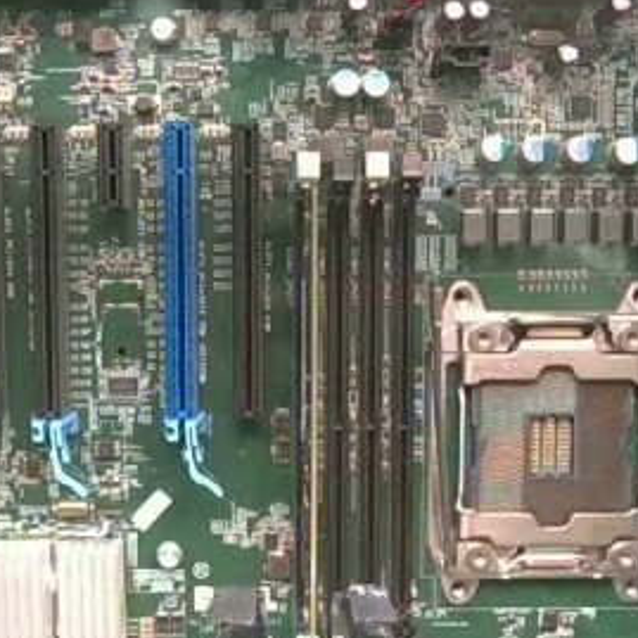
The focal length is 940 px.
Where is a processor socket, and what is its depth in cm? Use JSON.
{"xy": [549, 420], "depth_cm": 29.6}
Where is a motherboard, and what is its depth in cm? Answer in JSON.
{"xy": [328, 259], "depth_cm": 29.2}
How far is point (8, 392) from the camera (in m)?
0.299
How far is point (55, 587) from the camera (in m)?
0.296
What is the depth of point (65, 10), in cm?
29.0
